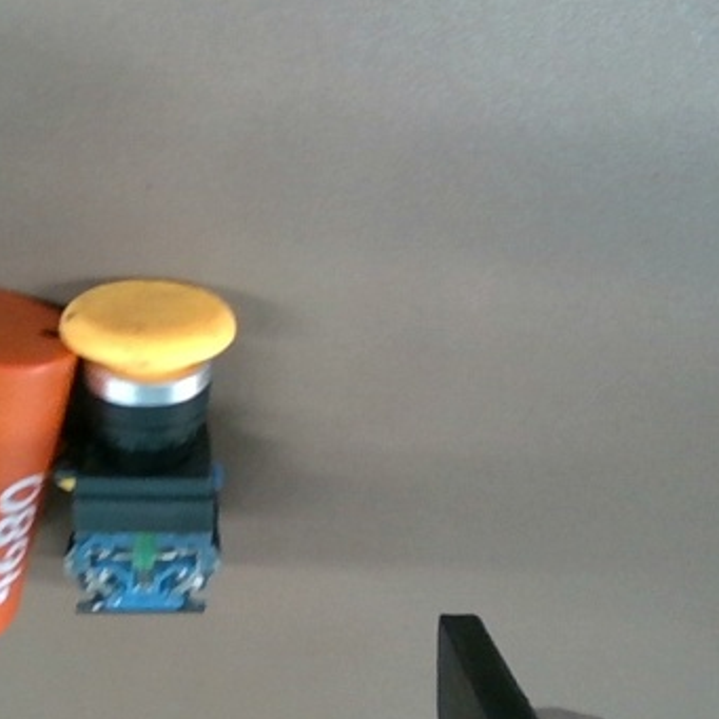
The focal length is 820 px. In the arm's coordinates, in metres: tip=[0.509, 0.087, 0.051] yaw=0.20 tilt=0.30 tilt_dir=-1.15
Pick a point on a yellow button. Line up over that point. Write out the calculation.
Yellow button: pixel (144, 445)
Spot straight below the gripper: (200, 535)
Offset right in the image ≈ -0.012 m
Offset up in the image ≈ 0.024 m
Image right, in the arm's axes = (cos(yaw), sin(yaw)) = (cos(0.20), sin(0.20)) = (0.980, 0.199)
Image up, in the arm's axes = (-sin(yaw), cos(yaw)) = (-0.199, 0.980)
Move = offset right × image right + offset up × image up = -0.012 × (0.980, 0.199) + 0.024 × (-0.199, 0.980) = (-0.017, 0.021) m
Goal = tip + move = (0.509, 0.087) + (-0.017, 0.021) = (0.492, 0.108) m
Distance to move = √((-0.017)² + 0.021²) = 0.027 m
Lined up already (within 0.02 m)? 0.027 ≥ 0.02, so no
